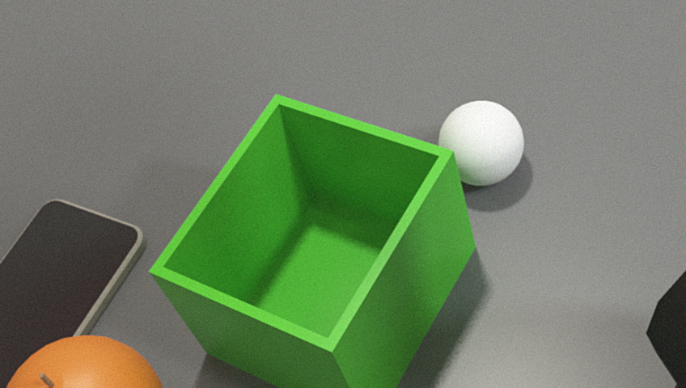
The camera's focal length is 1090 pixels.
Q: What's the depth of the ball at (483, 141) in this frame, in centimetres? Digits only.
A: 52.8
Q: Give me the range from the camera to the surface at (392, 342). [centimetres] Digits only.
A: 48.5
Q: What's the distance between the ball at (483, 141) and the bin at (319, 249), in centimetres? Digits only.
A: 10.1
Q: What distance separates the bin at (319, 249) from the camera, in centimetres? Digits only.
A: 55.7
